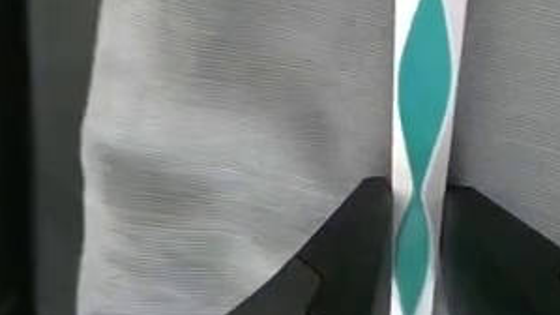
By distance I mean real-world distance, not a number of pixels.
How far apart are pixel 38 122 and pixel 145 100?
29mm

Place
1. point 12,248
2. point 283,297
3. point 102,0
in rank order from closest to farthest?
point 283,297 → point 102,0 → point 12,248

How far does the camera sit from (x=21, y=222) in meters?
0.145

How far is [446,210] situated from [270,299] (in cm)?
4.0

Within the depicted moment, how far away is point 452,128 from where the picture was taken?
4.12 inches

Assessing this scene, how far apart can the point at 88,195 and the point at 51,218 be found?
0.013 metres

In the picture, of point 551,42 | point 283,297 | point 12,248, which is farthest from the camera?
point 12,248

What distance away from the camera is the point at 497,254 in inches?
2.93

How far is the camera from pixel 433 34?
0.100 metres

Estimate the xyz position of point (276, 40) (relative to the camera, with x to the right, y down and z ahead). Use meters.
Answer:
(0.000, -0.022, 0.114)

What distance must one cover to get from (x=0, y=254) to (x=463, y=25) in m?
0.112

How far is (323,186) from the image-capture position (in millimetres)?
120

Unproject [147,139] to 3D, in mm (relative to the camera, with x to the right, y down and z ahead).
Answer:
(-26, -4, 126)

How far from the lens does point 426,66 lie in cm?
10.2

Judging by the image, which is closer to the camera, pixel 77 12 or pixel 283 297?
pixel 283 297

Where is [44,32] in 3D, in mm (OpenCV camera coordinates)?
(-49, -26, 132)

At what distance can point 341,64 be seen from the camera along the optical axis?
0.369 feet

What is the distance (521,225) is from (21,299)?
0.382 ft

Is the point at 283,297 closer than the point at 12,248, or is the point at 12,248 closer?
the point at 283,297

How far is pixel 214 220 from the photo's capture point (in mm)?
128

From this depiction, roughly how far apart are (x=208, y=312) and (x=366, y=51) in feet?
0.218

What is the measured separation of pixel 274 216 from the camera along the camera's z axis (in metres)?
0.125
